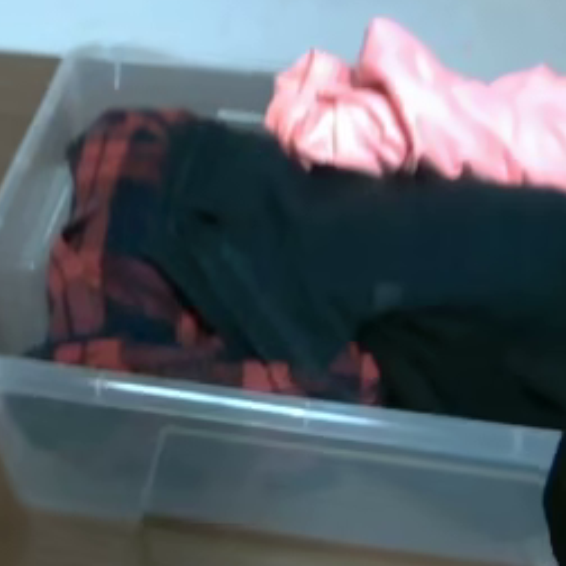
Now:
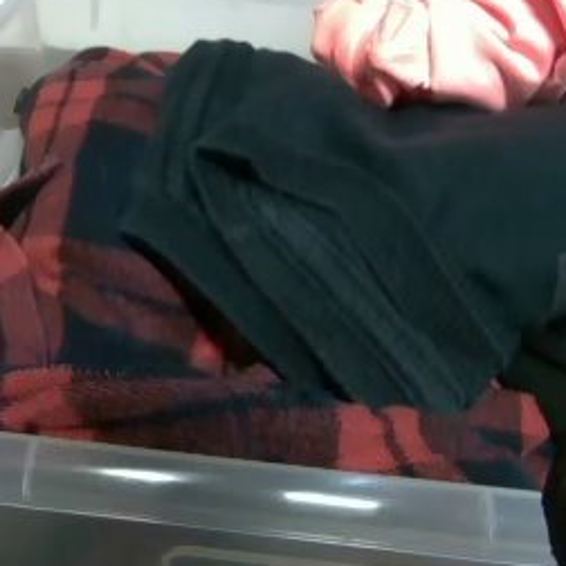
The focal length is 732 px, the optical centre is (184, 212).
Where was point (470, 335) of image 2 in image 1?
[326, 325]
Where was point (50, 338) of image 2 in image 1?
[97, 315]
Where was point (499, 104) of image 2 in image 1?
[377, 174]
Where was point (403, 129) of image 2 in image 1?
[309, 196]
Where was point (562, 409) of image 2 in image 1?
[389, 363]
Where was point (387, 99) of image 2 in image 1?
[307, 169]
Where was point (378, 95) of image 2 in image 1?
[301, 166]
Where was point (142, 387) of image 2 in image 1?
[153, 350]
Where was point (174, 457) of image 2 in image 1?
[166, 382]
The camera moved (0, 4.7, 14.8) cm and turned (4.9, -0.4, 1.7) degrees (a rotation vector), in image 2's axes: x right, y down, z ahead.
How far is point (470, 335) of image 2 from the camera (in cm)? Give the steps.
In image 1: (326, 325)
Lens distortion: small
Without the rotation = (326, 325) rotated by (-4.9, 0.4, -1.7) degrees = (338, 386)
Shift in x = 338 - 470 = -132 px
Pixels from centre = 338 - 184 = 154 px
Depth = (focal length * move right - pixels from centre * move ahead) / shift = (732 * 0 - 154 * 14.8) / (-132) = (0 - 2279.2) / (-132) = -2279.2 / (-132) = 17.3 cm
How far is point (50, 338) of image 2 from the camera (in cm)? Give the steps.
In image 1: (97, 315)
Lens distortion: small
Without the rotation = (97, 315) rotated by (-4.9, 0.4, -1.7) degrees = (105, 382)
Shift in x = 105 - 50 = 55 px
Pixels from centre = 105 - 184 = -79 px
Depth = (focal length * move right - pixels from centre * move ahead) / shift = (732 * 0 - (-79) * 14.8) / 55 = (0 - (-1169.2)) / 55 = 1169.2 / 55 = 21.3 cm
